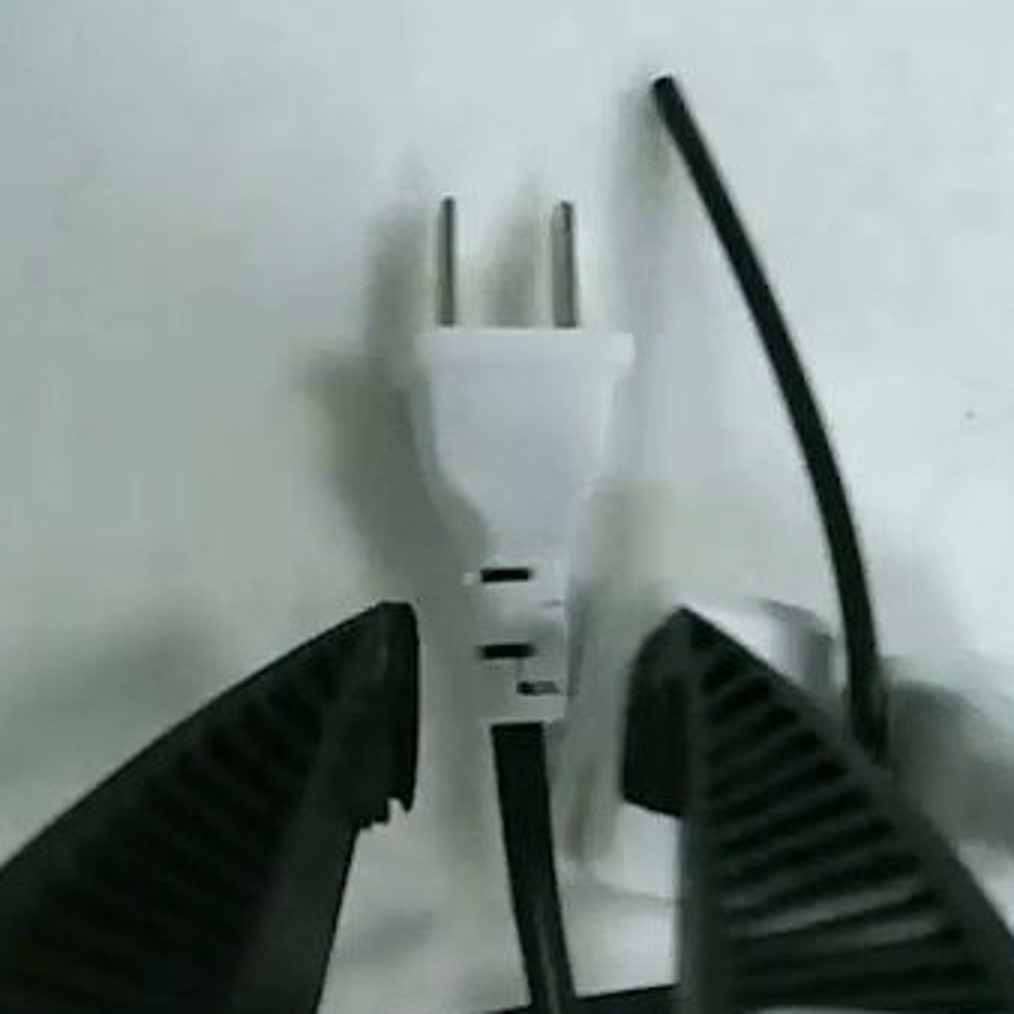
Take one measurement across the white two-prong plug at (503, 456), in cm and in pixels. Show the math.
Real span ≈ 1.9 cm
Opposite edges: (419, 443), (600, 472)
Span in pixels = sqrt((600 - 419)^2 + (472 - 443)^2) = 183 px
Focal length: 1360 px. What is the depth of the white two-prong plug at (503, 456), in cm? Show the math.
Distance = focal length * real span / span in pixels = 1360 * 1.9 / 183 = 14.1 cm
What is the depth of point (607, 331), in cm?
14.3
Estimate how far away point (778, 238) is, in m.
0.14
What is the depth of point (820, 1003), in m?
0.08
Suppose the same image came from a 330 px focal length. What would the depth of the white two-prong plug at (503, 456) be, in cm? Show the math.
Distance = focal length * real span / span in pixels = 330 * 1.9 / 183 = 3.4 cm
